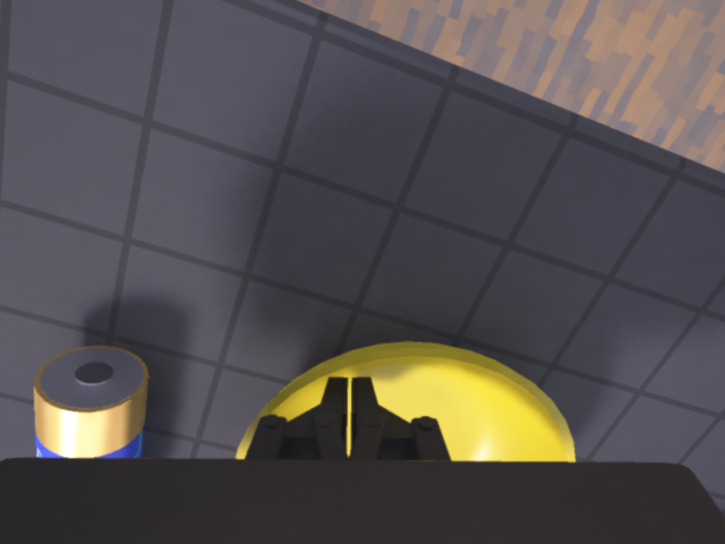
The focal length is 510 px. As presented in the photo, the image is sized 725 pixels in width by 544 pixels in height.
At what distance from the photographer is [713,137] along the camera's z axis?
3.494 ft

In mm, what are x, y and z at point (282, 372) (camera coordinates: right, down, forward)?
(-29, 37, 188)

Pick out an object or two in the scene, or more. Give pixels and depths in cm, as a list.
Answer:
- battery (91,404): 15.6 cm

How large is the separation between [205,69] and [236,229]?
0.048 metres

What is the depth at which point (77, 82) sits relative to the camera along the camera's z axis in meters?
0.141

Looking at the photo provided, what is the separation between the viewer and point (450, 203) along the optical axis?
0.161m

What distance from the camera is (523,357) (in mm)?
189

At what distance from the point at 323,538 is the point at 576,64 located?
1.088 meters

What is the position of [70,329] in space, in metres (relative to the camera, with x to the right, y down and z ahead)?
(-0.101, 0.020, 0.177)

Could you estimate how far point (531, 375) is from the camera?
0.193 meters

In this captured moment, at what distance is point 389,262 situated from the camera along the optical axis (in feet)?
0.556

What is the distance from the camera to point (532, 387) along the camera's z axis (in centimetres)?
15.5

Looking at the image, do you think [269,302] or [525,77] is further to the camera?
[525,77]

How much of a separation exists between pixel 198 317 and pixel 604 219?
0.139 metres

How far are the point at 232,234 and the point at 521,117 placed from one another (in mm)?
95

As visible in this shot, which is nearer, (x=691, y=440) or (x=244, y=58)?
(x=244, y=58)

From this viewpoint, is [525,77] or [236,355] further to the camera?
[525,77]

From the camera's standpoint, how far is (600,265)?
0.172 metres
